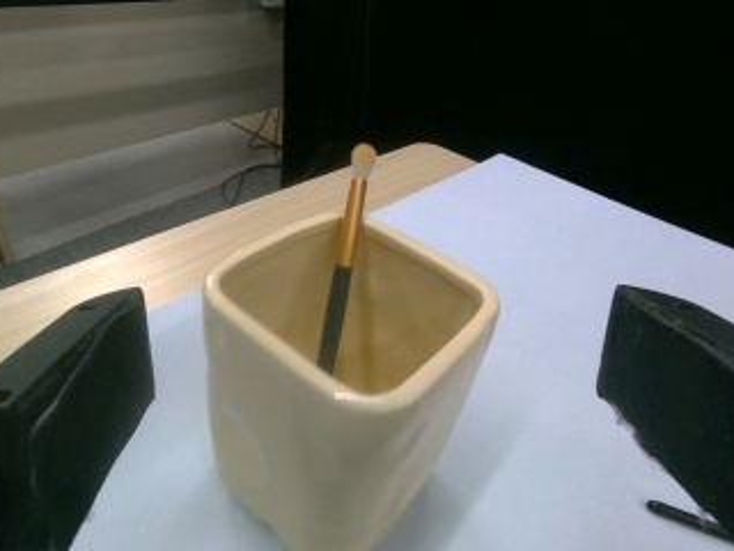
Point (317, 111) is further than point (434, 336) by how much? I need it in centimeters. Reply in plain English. Point (317, 111) is farther from the camera than point (434, 336) by 114.1 cm.
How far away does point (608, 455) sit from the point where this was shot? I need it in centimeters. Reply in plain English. From the viewpoint of this photo, point (608, 455) is 26.7 cm away.
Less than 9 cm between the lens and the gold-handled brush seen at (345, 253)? no
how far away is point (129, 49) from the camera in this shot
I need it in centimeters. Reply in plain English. The camera is separated from point (129, 49) by 123.5 cm.
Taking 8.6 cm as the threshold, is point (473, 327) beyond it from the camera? yes
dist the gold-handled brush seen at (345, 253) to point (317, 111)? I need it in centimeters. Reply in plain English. Going straight from the gold-handled brush seen at (345, 253) to point (317, 111) covers 123.5 cm.
